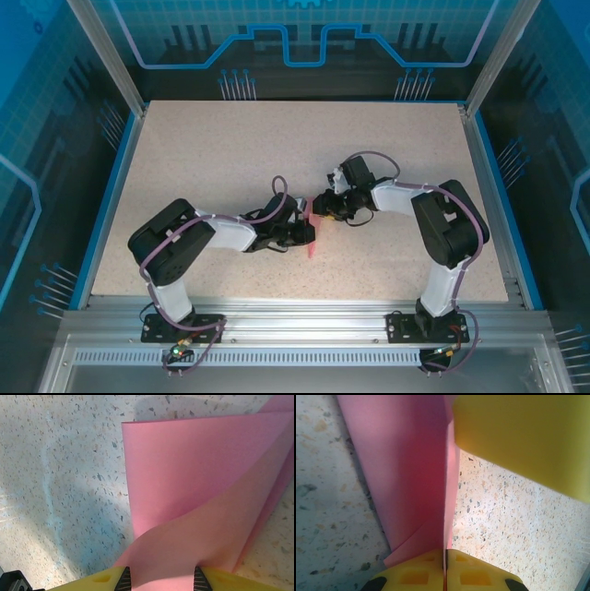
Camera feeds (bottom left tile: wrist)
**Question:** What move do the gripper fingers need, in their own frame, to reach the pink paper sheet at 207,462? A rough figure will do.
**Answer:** Right 2 centimetres, then up 4 centimetres, then forward 2 centimetres.

